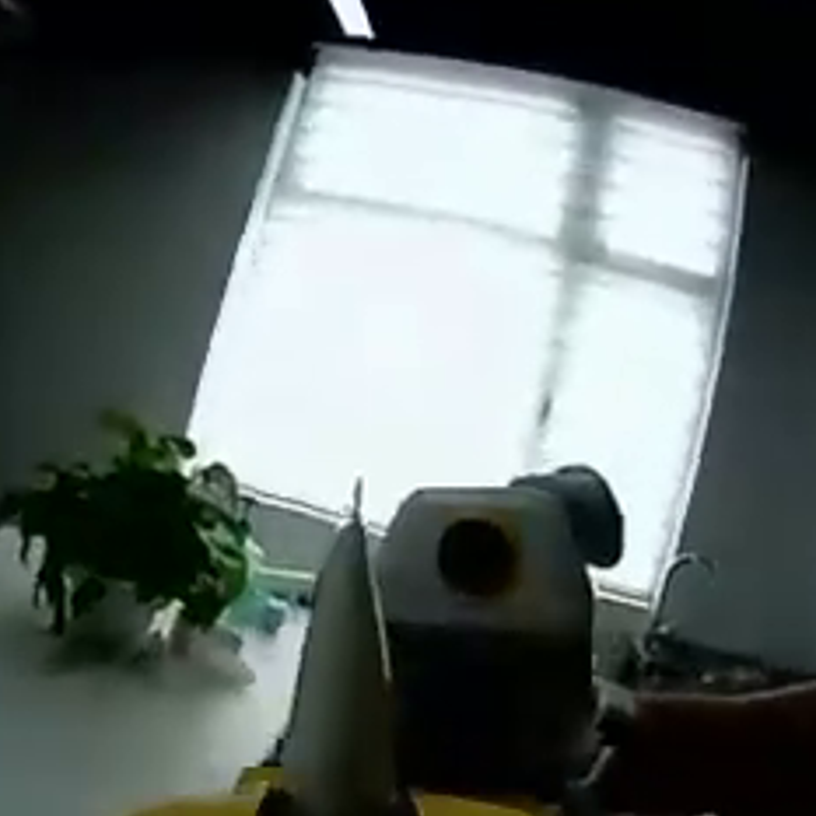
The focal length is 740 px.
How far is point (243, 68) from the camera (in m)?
2.717
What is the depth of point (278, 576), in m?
1.807
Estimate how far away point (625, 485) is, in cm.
237.3
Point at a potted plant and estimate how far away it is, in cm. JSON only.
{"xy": [138, 530], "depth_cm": 104.8}
